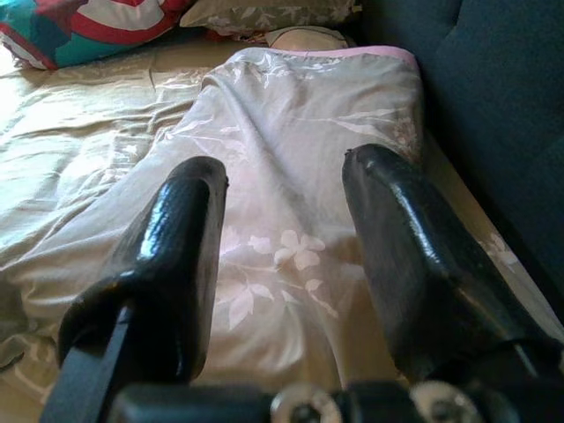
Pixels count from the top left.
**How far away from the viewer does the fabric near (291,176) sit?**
0.378 meters

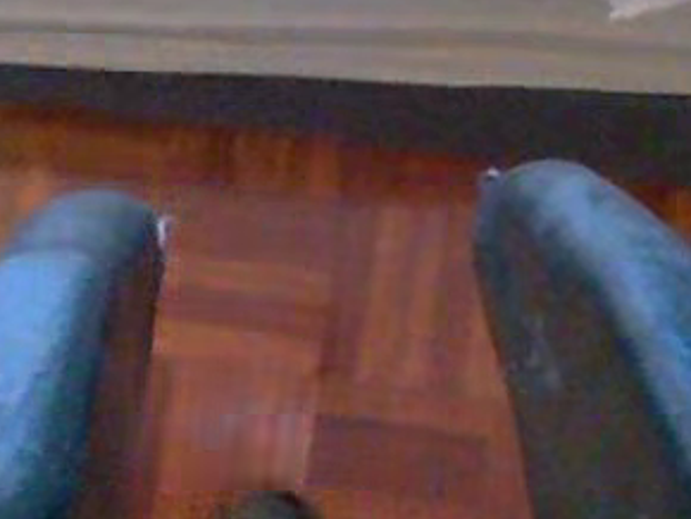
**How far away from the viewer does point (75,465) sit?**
0.060 meters

